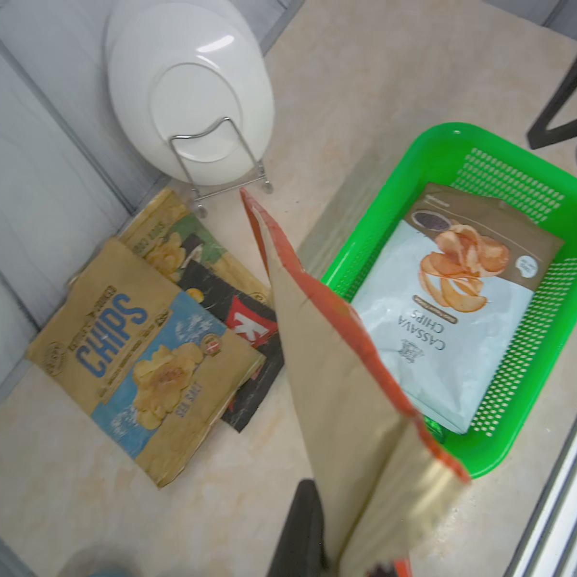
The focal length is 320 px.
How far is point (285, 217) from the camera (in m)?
0.512
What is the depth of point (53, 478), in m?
0.452
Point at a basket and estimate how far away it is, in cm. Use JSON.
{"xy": [458, 155], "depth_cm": 44.2}
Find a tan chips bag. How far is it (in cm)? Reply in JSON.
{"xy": [141, 355], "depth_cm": 44.1}
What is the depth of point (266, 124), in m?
0.445
